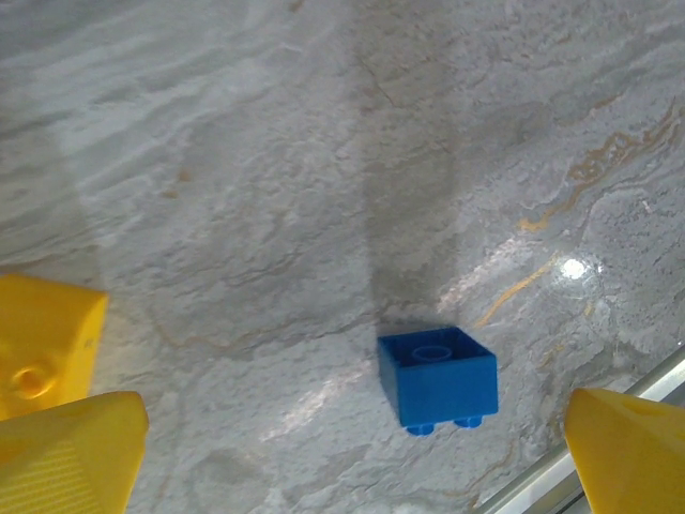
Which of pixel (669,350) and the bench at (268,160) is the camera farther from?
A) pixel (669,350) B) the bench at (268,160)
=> A
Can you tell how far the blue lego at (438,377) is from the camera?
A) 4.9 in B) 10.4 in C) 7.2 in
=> A
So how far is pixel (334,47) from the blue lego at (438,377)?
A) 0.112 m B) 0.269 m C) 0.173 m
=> A
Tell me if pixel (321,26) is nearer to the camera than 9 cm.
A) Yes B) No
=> B
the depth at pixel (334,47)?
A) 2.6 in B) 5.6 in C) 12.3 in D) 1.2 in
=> B
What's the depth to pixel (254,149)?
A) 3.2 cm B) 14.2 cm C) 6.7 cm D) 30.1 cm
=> B
